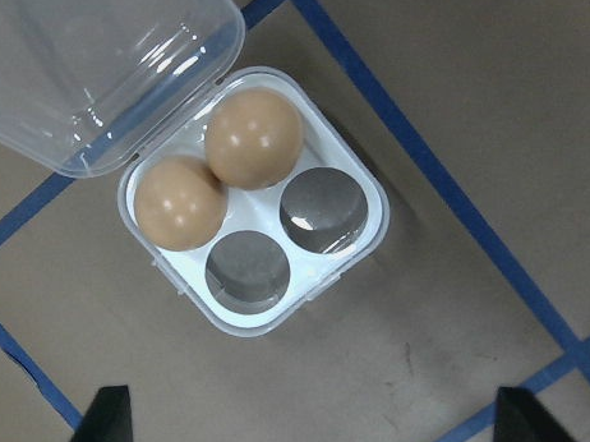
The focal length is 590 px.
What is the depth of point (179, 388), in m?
0.322
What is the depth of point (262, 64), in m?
0.286
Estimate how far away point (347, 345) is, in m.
0.310
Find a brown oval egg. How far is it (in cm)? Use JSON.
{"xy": [253, 144], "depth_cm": 24.1}
